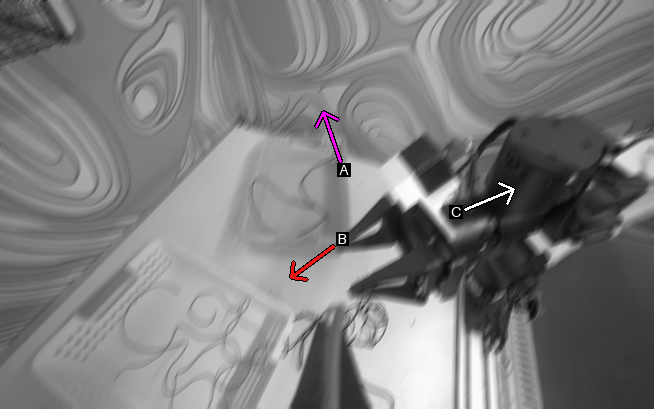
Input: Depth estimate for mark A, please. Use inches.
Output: ~27.8 inches.
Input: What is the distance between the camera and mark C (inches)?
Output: ~7.9 inches.
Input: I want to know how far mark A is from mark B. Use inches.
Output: ~18.2 inches.
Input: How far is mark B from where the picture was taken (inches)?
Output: ~19.1 inches.
